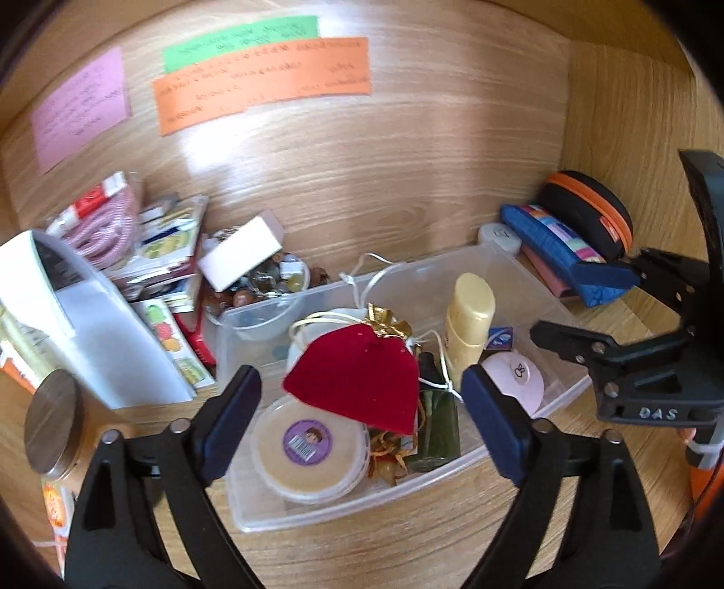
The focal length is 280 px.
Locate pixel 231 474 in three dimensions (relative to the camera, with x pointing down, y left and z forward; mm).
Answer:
(94, 68, 110)

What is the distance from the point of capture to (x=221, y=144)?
210 millimetres

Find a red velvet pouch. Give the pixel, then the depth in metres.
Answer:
[358, 381], 0.153 metres

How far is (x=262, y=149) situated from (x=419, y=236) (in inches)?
8.50

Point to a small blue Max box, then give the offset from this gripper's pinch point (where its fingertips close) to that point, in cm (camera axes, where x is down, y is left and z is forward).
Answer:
[501, 338], offset (0.6, -12.5, 9.5)

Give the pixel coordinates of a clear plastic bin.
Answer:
[520, 294]

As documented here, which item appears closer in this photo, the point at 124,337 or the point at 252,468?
the point at 252,468

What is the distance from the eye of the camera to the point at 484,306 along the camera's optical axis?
14.6 cm

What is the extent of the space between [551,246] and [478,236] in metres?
0.107

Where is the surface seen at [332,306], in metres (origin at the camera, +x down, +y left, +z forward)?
(0.010, 0.024, 0.227)

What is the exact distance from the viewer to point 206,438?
0.210ft

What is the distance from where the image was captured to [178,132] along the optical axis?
185 mm

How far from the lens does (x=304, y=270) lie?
26.6 cm

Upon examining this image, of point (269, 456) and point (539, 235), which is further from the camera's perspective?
point (539, 235)

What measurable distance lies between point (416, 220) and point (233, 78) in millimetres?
263

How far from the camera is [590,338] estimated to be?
10.5 cm

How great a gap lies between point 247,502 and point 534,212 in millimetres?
418

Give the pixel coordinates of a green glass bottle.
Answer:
(437, 417)

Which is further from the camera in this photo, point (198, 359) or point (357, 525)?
point (198, 359)

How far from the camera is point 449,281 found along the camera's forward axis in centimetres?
25.7

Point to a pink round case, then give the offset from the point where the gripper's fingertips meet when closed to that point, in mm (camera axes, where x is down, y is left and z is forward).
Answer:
(514, 376), offset (26, -110, 43)

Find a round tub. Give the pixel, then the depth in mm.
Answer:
[312, 449], 132 mm

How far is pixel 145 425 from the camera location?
19.2cm
